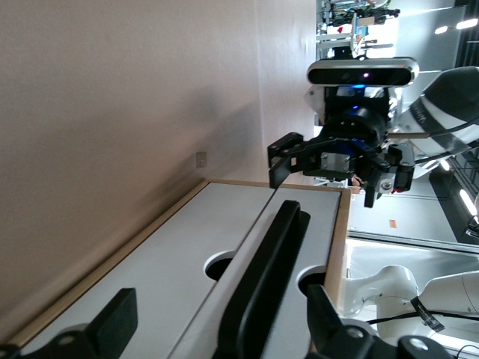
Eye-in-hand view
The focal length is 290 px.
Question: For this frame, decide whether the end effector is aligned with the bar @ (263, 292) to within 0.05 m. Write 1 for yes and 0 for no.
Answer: 1

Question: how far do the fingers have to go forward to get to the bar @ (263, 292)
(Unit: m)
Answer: 0.037

